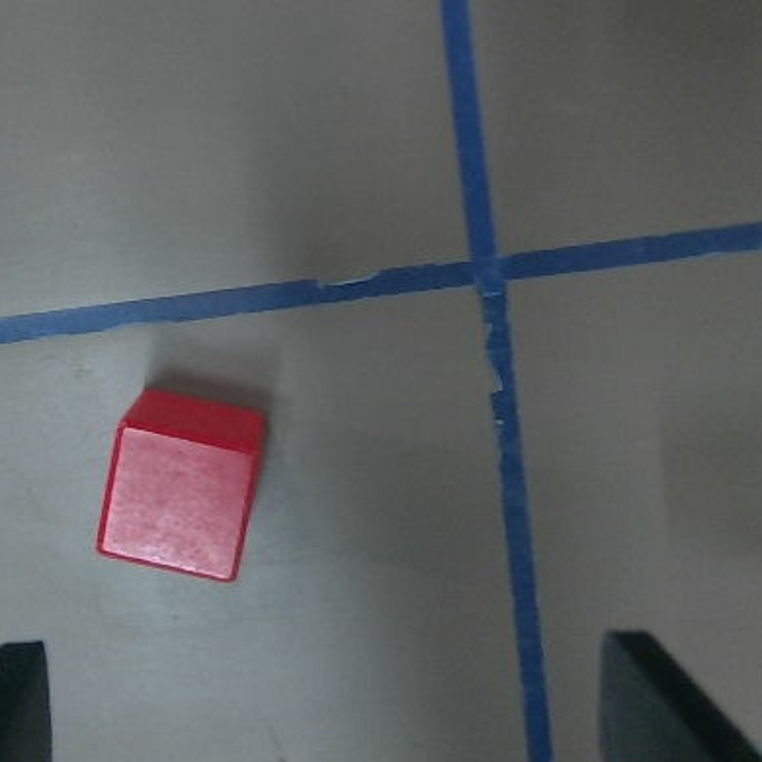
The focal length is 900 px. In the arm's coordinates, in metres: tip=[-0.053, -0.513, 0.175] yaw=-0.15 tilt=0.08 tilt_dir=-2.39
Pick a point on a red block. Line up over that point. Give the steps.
Red block: pixel (184, 473)
Going straight down, the gripper lands at: (304, 405)
Error right in the image ~ -0.039 m
Error up in the image ~ -0.010 m
Image right, in the arm's axes = (cos(yaw), sin(yaw)) = (cos(-0.15), sin(-0.15)) = (0.989, -0.149)
Image up, in the arm's axes = (-sin(yaw), cos(yaw)) = (0.149, 0.989)
Move = error right * image right + error up * image up = -0.039 * (0.989, -0.149) + (-0.010) * (0.149, 0.989) = (-0.040, -0.004) m
Goal = tip + move = (-0.053, -0.513) + (-0.040, -0.004) = (-0.093, -0.517) m
Length of the move = sqrt((-0.040)**2 + (-0.004)**2) = 0.040 m
Lined up before moving (within 0.02 m)? 0.040 >= 0.02, so no
